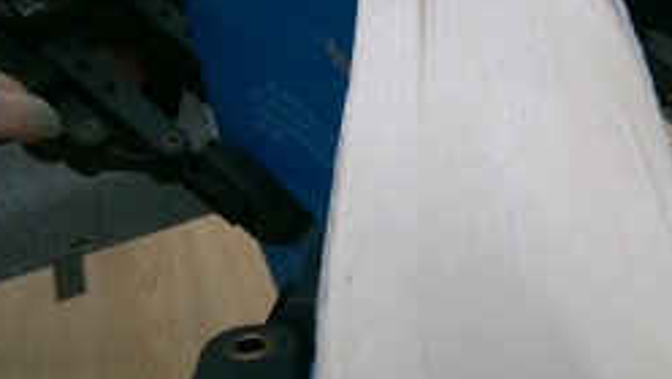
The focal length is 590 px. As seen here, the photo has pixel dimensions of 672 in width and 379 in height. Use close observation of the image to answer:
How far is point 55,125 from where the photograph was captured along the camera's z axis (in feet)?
0.579

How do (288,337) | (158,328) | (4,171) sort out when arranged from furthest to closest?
(4,171) > (158,328) > (288,337)

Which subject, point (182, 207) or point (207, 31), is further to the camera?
point (182, 207)

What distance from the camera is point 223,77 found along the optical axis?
186 millimetres

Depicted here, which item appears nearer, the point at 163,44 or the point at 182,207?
the point at 163,44

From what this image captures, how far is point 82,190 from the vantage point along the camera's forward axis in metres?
1.513

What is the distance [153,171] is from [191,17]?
1.88 inches

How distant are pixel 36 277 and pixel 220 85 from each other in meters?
0.365

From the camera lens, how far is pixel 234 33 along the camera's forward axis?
0.169 m

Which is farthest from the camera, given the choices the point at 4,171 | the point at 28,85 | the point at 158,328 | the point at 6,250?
the point at 4,171

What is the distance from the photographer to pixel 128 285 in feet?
1.524

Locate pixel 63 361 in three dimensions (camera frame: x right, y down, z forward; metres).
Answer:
(-0.181, 0.117, 0.423)

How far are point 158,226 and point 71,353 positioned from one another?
3.228 ft

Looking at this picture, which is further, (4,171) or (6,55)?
(4,171)

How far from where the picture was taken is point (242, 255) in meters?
0.470

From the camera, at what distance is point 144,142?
0.184m

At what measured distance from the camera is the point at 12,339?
0.443 m

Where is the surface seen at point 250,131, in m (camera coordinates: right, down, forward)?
(-0.026, -0.018, 0.191)

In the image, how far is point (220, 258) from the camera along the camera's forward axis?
18.50 inches

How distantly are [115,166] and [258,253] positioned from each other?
0.953 ft

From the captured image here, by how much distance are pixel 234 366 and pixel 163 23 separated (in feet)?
0.515

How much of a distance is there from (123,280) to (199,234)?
64 mm

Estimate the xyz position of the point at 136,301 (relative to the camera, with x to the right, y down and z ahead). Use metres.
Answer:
(-0.142, 0.082, 0.452)
